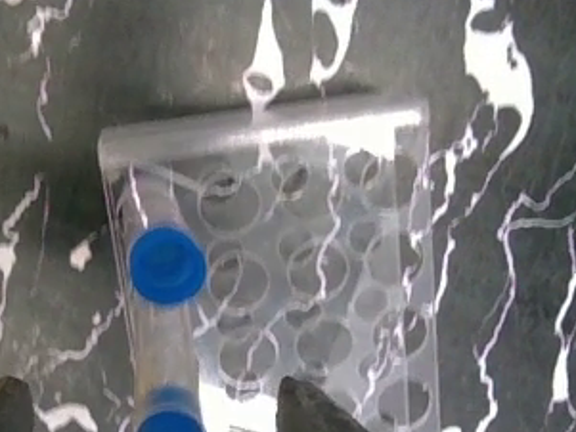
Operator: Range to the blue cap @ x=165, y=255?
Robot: 13.8 cm, roughly.
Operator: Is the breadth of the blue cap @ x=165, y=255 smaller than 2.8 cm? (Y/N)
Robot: Y
